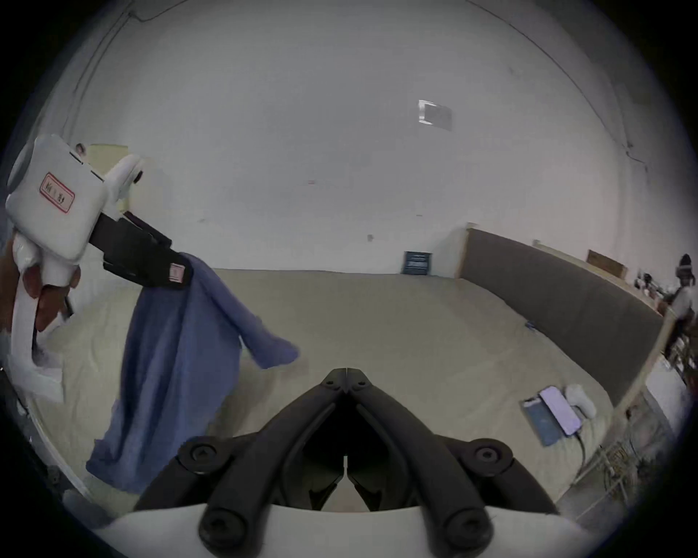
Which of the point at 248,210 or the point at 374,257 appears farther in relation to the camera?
the point at 374,257

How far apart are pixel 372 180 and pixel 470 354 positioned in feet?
3.082

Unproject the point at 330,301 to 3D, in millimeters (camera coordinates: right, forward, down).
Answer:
(-71, 781, 84)

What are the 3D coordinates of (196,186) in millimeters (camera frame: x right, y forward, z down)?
(-854, 876, -519)

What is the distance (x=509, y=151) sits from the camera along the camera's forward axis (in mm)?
1035

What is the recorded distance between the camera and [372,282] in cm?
100.0

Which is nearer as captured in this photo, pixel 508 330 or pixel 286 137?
pixel 508 330

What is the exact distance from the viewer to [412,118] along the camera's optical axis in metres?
0.916

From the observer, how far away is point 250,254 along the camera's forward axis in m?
1.062

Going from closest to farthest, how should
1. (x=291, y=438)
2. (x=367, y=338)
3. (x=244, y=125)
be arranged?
(x=291, y=438), (x=367, y=338), (x=244, y=125)

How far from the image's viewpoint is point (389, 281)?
1027 millimetres

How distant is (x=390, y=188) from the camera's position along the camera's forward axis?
1055 mm

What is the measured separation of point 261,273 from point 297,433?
107.8 centimetres

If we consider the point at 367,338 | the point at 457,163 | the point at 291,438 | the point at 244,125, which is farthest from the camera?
the point at 457,163

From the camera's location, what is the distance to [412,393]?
0.391 meters

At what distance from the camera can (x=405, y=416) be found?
63 millimetres

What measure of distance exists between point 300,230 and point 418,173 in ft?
2.438

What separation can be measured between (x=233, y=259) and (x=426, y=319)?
1028 millimetres

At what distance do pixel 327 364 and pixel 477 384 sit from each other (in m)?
0.372

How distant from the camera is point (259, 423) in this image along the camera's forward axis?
29.0cm

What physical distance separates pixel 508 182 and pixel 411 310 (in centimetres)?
131.7

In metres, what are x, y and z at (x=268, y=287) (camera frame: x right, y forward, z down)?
(-0.355, 0.866, 0.037)

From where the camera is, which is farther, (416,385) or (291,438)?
(416,385)
